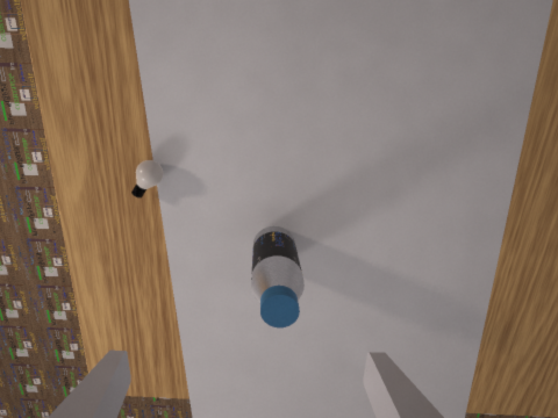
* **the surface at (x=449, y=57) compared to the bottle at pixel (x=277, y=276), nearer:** the bottle at pixel (x=277, y=276)
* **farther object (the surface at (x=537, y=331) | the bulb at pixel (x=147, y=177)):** the surface at (x=537, y=331)
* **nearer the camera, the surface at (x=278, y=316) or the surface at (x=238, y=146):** the surface at (x=278, y=316)
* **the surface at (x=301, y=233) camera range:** 36 centimeters
